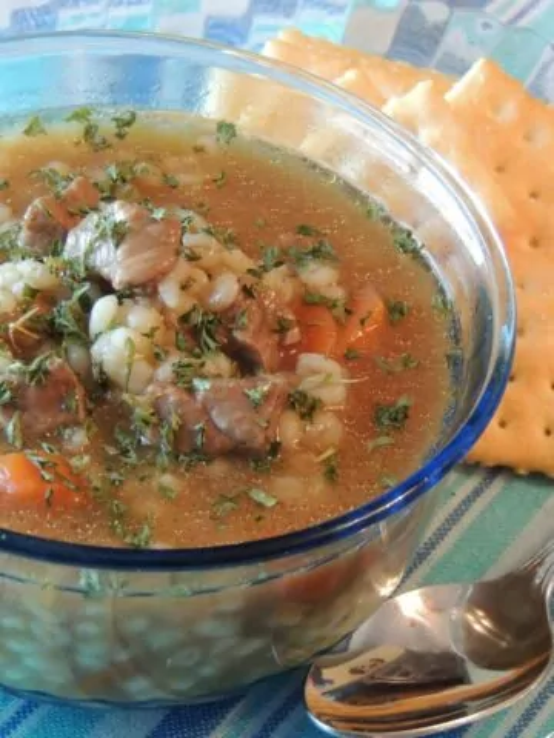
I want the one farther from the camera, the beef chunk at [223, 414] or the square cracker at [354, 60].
The square cracker is the more distant one.
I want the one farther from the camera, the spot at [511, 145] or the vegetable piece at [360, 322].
The spot at [511, 145] is the more distant one.
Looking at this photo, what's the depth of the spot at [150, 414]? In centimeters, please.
The spot at [150, 414] sits about 29.0 centimeters away.
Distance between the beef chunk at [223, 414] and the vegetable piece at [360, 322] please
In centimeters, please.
Around 4.6 centimeters.
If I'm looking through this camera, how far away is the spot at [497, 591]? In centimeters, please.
32.6 centimeters.
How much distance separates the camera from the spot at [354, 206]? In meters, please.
Close to 0.359 meters.
